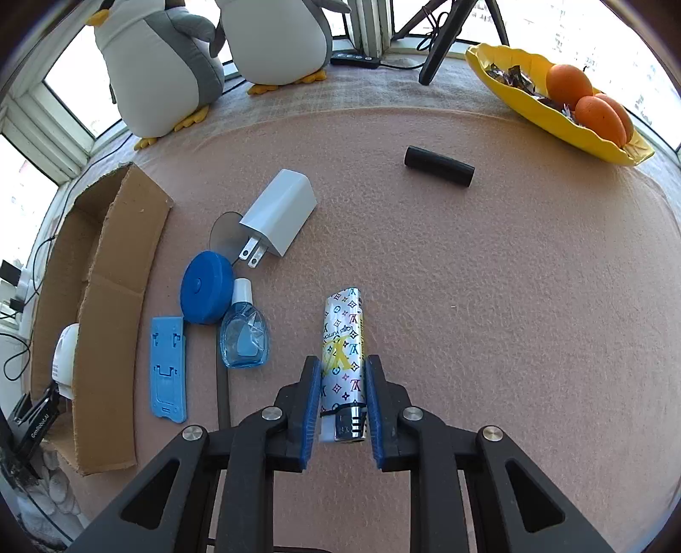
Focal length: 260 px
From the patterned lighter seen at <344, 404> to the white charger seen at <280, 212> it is 10.9 cm.
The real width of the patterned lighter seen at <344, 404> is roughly 1.8 cm.
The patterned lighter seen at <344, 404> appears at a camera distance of 10.1 cm.
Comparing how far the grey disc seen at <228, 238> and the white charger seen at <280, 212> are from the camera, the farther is the grey disc.
